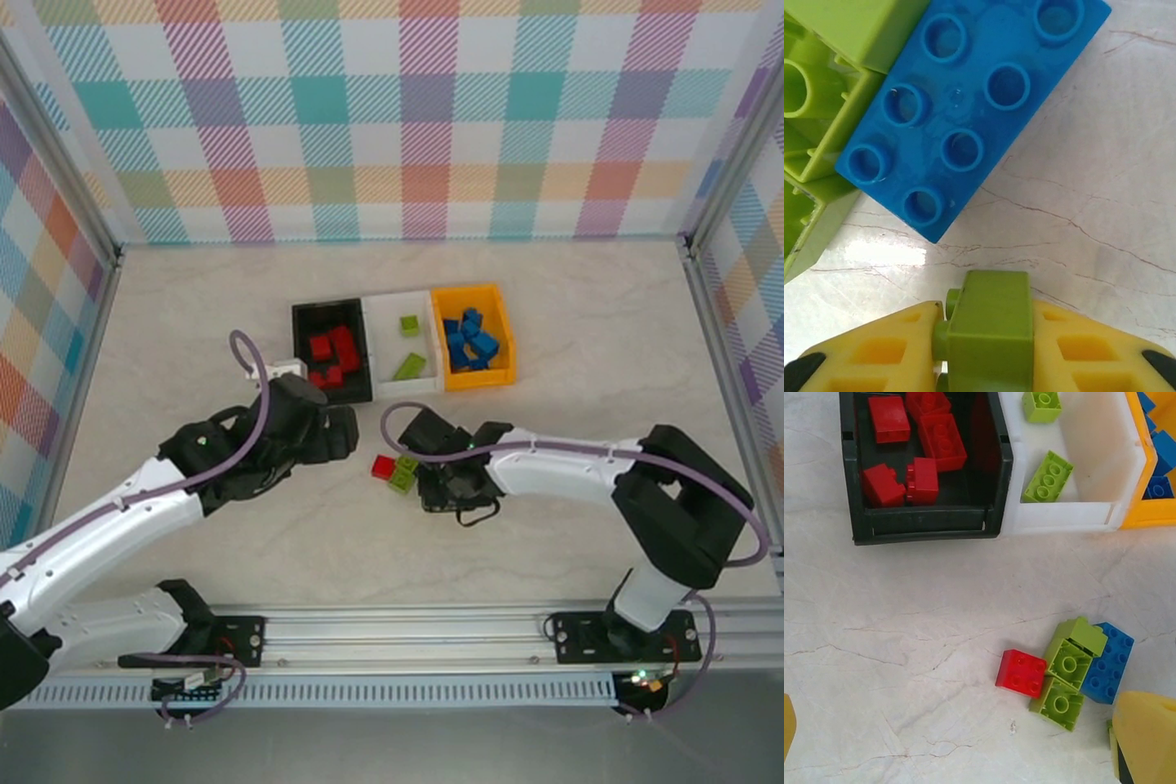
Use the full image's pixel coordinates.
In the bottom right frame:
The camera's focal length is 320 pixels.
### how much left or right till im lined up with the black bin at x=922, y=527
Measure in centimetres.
Roughly 2.3 cm to the left for the black bin at x=922, y=527.

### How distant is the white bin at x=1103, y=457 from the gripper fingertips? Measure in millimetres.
Distance is 299 mm.

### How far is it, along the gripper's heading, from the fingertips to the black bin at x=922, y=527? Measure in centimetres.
Estimated 18.3 cm.

